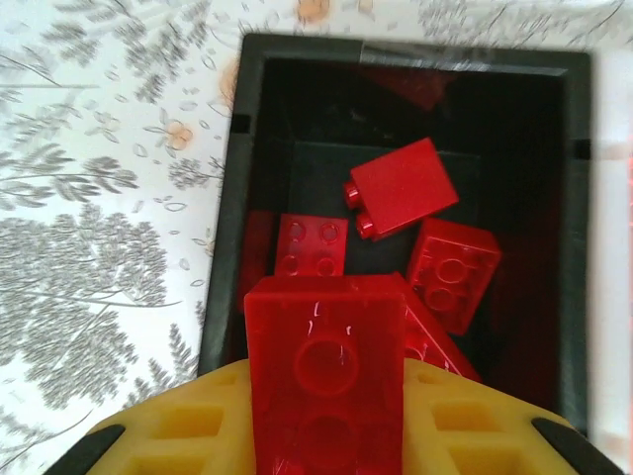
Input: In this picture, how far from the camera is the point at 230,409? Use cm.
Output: Somewhere near 6.9 cm.
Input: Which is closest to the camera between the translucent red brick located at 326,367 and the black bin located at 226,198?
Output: The translucent red brick is nearer the lens.
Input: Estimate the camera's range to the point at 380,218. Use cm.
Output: Approximately 16.7 cm.
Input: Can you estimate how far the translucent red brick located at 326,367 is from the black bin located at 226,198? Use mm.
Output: They're about 71 mm apart.
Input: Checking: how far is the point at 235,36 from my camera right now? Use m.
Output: Somewhere near 0.219 m.
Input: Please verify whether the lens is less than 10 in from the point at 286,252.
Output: yes
